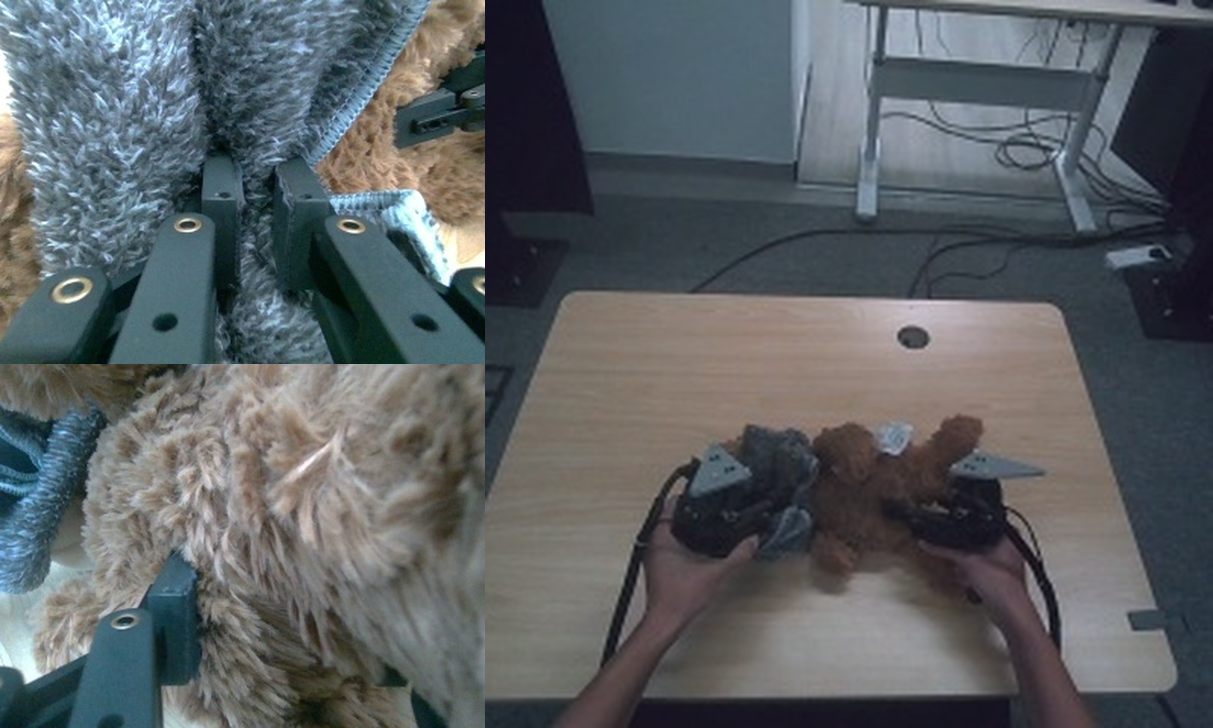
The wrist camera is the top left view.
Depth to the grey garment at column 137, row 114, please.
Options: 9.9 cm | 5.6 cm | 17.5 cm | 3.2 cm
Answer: 9.9 cm
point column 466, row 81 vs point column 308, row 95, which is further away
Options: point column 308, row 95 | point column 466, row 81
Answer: point column 466, row 81
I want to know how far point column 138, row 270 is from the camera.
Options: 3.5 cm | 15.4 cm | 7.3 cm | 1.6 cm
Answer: 7.3 cm
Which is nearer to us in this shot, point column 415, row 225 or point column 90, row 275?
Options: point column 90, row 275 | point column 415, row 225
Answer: point column 90, row 275
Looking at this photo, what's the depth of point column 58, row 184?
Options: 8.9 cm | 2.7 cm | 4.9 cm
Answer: 8.9 cm
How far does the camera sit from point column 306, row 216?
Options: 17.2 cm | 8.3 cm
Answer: 8.3 cm
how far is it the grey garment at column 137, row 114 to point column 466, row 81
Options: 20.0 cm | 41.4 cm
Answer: 20.0 cm
